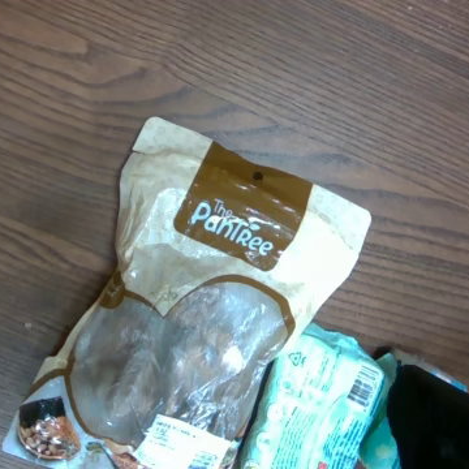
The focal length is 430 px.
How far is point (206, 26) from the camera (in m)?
0.27
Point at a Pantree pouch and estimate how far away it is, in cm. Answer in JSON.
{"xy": [241, 239], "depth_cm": 25.2}
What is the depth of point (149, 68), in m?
0.27
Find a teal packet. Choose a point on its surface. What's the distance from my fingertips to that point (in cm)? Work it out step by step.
Where the fingertips would meet: pixel (172, 385), depth ≈ 9.5 cm
Teal packet: pixel (315, 411), depth ≈ 27.0 cm
Ahead = object depth - fingertip depth = 27.0 - 9.5 = 17.5 cm
Right of the fingertips ≈ 9.0 cm
Down from the fingertips ≈ 7.9 cm
Straight-line distance = √(ahead² + right² + down²) = √(17.5² + 9.0² + 7.9²) = 21.2 cm
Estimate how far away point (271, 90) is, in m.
0.28
